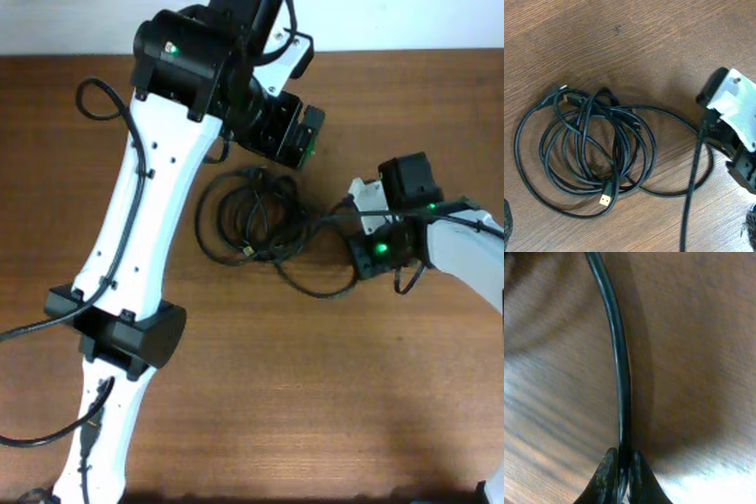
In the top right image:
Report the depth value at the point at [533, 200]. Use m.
0.342

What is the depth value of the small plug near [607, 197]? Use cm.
33.8

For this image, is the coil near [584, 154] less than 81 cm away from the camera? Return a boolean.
True

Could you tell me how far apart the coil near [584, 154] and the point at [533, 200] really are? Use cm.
9.6

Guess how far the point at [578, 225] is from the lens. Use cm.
34.9

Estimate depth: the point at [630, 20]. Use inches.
13.8

